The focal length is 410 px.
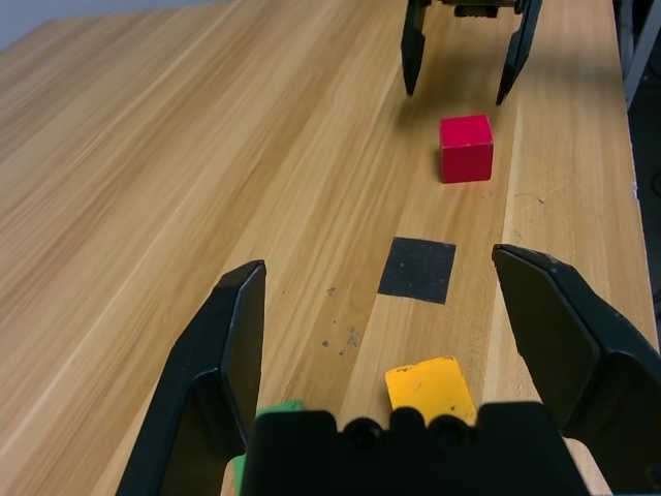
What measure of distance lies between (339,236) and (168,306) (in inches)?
6.02

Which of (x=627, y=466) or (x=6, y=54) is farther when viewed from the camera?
(x=6, y=54)

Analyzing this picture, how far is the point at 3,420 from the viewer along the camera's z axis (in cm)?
29.5

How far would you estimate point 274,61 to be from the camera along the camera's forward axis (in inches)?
22.41

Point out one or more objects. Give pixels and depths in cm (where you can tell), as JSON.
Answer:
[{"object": "yellow block", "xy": [429, 386], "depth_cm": 21.3}, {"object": "green block", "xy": [286, 405]}]

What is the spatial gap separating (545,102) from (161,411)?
0.439 meters

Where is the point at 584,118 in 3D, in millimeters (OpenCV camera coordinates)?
(229, -121, 370)

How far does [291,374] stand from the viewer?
0.275m

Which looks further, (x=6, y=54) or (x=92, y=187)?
(x=6, y=54)

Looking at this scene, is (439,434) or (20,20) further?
(20,20)

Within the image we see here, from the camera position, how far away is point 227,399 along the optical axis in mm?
79

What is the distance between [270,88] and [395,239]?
309mm

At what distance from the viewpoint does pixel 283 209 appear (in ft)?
1.253

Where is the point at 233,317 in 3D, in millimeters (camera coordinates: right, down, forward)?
(-22, 15, 90)

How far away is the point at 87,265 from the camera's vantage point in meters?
0.384

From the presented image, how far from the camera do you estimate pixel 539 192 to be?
1.071 ft

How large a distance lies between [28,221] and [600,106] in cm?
59.5

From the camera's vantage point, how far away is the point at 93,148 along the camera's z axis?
1.691ft
